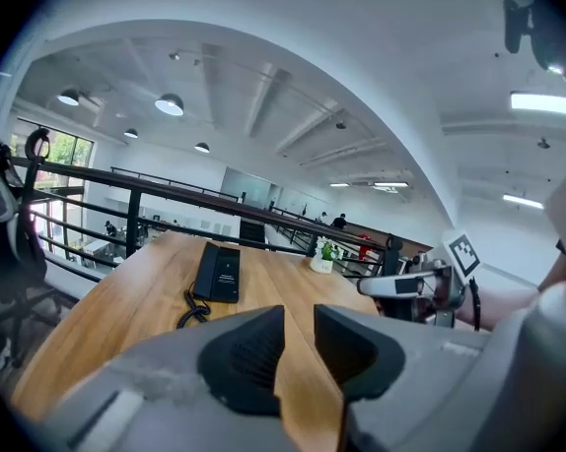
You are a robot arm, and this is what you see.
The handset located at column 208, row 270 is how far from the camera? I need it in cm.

38.6 cm.

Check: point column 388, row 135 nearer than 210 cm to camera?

Yes.

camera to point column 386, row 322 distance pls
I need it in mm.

63 mm.

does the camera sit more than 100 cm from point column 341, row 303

No.

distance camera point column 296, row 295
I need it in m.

0.523 m.

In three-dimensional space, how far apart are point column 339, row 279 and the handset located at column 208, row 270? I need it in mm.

674 mm.

